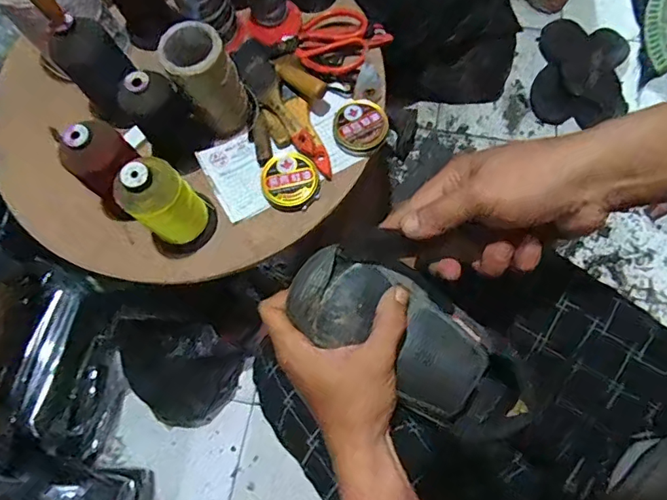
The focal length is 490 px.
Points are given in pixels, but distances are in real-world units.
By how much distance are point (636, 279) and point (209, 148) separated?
0.80 m

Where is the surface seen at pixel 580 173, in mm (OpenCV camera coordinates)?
(148, -46, 281)

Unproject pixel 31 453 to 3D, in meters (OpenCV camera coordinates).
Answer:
(-0.418, 0.283, 0.702)

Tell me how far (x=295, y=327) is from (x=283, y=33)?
503mm

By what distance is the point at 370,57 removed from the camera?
684mm

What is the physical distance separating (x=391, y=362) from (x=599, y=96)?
912 millimetres

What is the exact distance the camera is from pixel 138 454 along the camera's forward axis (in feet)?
2.84

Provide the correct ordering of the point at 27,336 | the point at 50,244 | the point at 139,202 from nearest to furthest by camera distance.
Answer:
1. the point at 139,202
2. the point at 50,244
3. the point at 27,336

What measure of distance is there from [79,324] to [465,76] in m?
0.85

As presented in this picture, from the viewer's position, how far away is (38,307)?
0.77 meters

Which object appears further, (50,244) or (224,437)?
(224,437)

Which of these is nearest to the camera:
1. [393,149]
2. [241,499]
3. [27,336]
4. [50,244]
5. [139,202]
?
[139,202]

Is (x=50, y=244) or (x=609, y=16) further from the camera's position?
(x=609, y=16)

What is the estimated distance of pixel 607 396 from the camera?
1.358 ft

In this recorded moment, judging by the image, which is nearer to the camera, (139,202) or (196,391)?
(139,202)

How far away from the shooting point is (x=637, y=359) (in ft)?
1.36

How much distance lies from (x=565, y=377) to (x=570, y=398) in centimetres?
1.8

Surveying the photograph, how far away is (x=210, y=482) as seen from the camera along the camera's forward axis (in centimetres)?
84.8

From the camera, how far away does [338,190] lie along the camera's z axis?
0.62 meters

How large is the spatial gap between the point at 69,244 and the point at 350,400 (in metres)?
0.45

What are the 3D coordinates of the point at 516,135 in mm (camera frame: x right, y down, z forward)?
(388, -244, 1009)

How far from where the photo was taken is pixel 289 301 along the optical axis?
37.7 centimetres

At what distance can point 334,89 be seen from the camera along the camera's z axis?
2.153 ft
